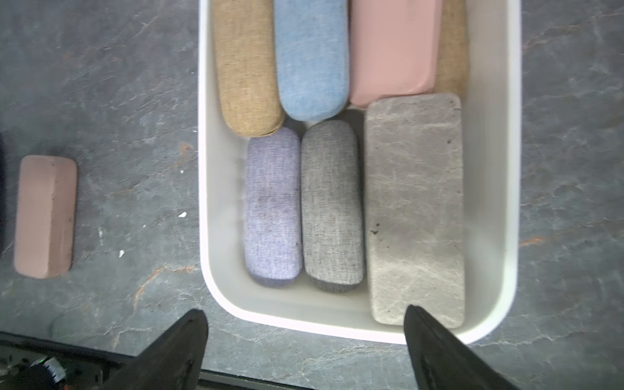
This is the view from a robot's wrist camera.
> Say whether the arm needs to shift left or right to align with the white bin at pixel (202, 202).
left
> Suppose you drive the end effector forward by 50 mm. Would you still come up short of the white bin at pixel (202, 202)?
yes
